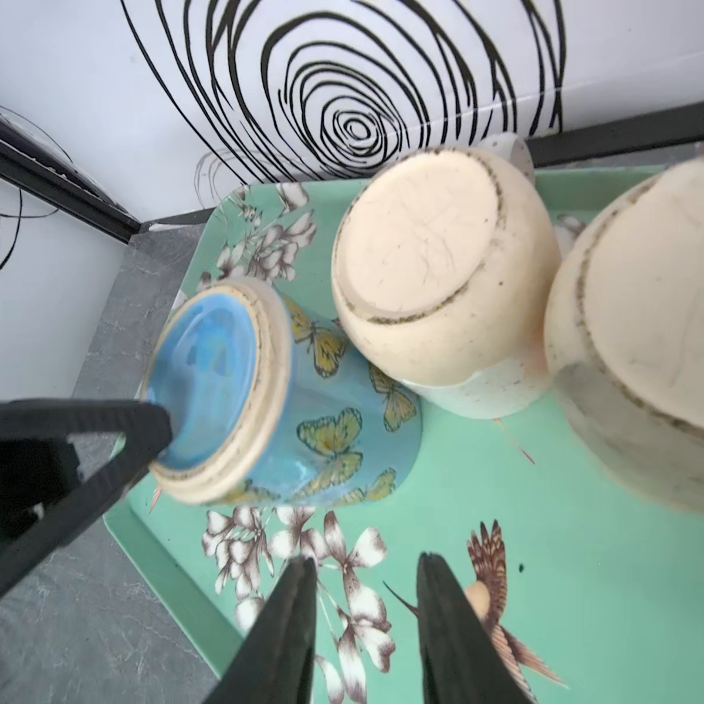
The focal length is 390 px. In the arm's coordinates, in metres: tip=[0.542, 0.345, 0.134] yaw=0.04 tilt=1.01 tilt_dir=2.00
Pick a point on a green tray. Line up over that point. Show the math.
Green tray: pixel (661, 605)
Where the gripper would land: (494, 563)
Gap right in the image ≈ 0.061 m
Gap up in the image ≈ -0.011 m
Image right, in the arm's axes = (cos(yaw), sin(yaw)) = (cos(0.04), sin(0.04)) = (0.999, 0.040)
Image up, in the arm's axes = (-sin(yaw), cos(yaw)) = (-0.040, 0.999)
Move = gap right × image right + gap up × image up = 0.061 × (0.999, 0.040) + (-0.011) × (-0.040, 0.999) = (0.061, -0.009) m
Goal = tip + move = (0.542, 0.345) + (0.061, -0.009) = (0.603, 0.336) m
Distance to move = √(0.061² + (-0.009)²) = 0.062 m
Lined up before moving (within 0.02 m)? 0.062 ≥ 0.02, so no
